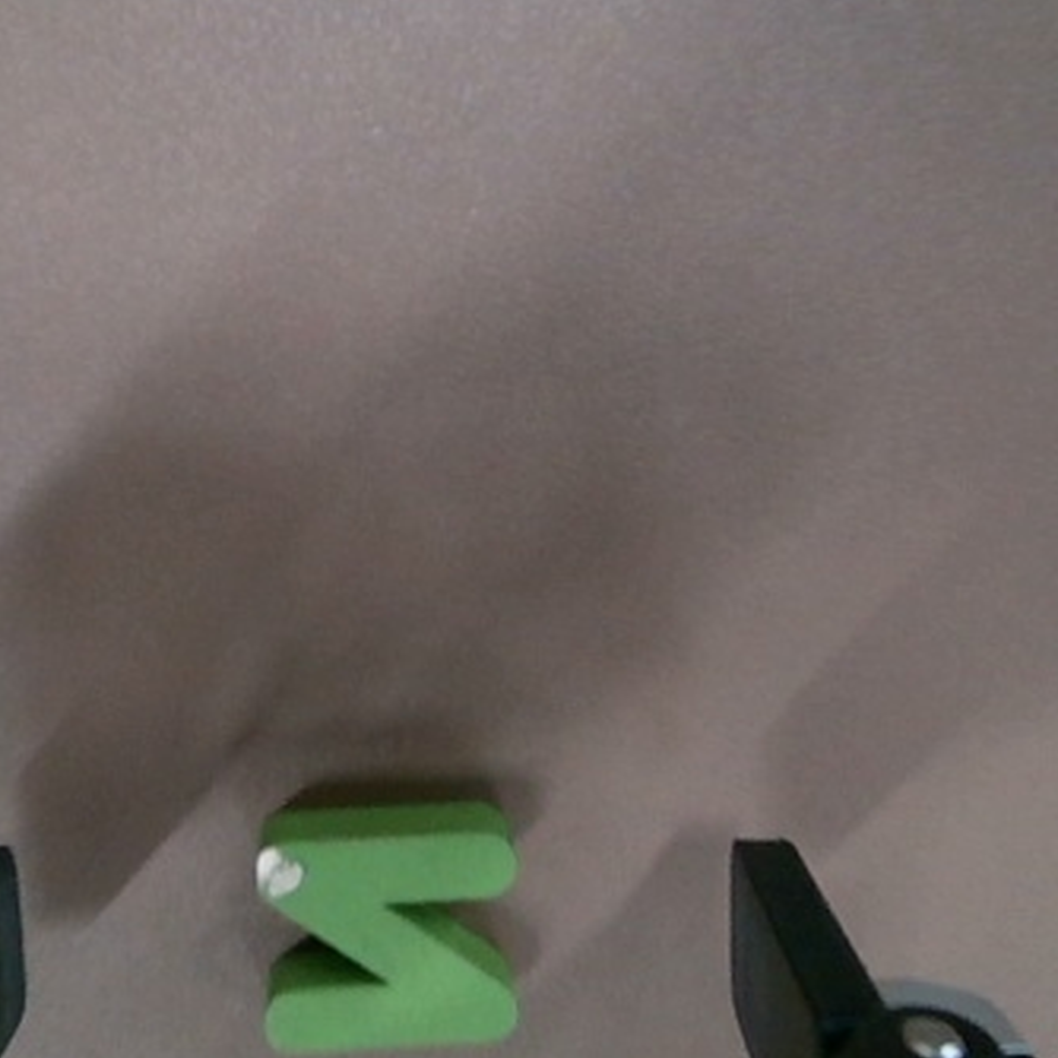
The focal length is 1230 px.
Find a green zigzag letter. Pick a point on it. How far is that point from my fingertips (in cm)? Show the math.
Where the fingertips would meet: pixel (376, 866), depth: about 16.4 cm
Green zigzag letter: pixel (391, 932), depth: about 15.1 cm
Forward = object depth - fingertip depth = 15.1 - 16.4 = -1.3 cm
Right of the fingertips: about 0.3 cm
Down from the fingertips: about 0.4 cm
Straight-line distance = sqrt(forward^2 + right^2 + down^2) = sqrt((-1.3)^2 + 0.3^2 + 0.4^2) = 1.4 cm
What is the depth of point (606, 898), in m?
0.161
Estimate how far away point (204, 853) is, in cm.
15.6
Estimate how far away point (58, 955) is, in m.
0.157
